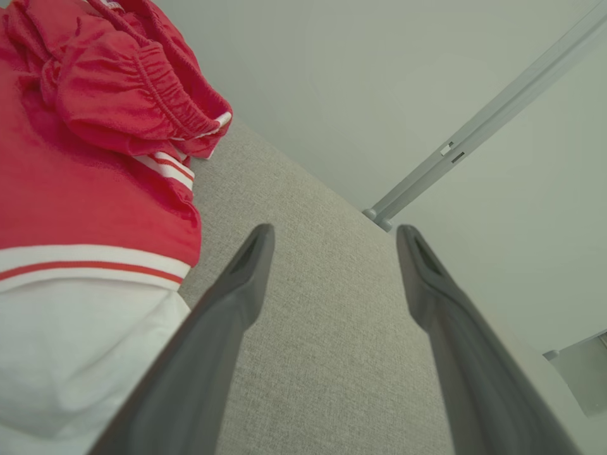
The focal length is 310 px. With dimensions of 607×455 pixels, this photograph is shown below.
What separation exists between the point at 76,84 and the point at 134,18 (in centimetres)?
9.6

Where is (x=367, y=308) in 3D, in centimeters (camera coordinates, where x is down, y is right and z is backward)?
(7.7, 6.2, -29.5)

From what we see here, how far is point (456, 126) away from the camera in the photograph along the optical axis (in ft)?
2.096

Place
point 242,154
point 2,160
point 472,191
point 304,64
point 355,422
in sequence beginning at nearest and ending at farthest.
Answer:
point 2,160 → point 355,422 → point 242,154 → point 304,64 → point 472,191

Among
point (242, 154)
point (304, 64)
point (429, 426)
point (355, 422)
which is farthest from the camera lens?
point (304, 64)

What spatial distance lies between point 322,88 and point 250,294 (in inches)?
24.30

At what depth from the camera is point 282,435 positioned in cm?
18.0

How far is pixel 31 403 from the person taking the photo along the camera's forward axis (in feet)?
0.346

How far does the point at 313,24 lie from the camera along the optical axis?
546mm

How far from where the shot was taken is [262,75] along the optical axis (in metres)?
0.616

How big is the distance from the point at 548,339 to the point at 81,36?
1425mm

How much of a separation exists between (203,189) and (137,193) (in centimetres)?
7.9

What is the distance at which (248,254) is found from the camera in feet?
0.312

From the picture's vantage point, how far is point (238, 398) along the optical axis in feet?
0.583

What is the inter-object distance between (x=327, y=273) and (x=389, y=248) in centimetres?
15.8

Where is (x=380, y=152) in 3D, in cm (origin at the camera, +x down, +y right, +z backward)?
(-17.5, 17.9, -70.3)

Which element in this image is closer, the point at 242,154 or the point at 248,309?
the point at 248,309

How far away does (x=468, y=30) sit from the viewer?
1.708 feet

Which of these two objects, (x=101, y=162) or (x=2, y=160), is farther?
(x=101, y=162)

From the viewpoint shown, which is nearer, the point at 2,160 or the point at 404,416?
the point at 2,160

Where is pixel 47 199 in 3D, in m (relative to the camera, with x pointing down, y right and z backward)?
(-0.013, -0.116, -0.144)

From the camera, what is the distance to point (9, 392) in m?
0.104

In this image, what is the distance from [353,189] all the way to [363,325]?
542mm
